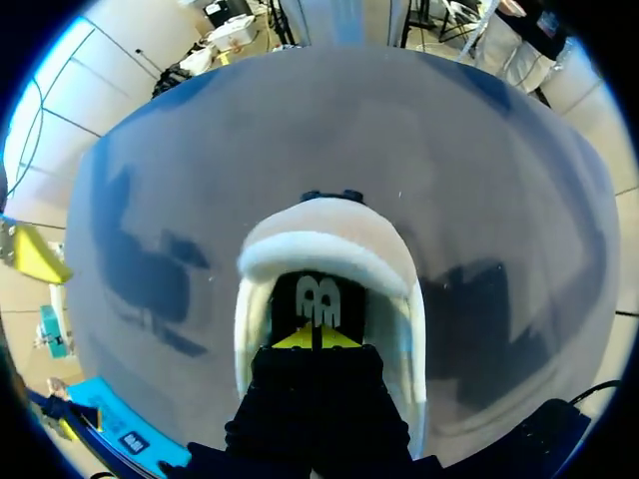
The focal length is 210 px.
(1) Give me the depth of pixel <295, 79>.
Solution: about 0.187 m
(2) Give me the depth of pixel <162, 177>.
Solution: about 0.204 m
(3) Give me the depth of pixel <289, 174>.
Solution: about 0.176 m
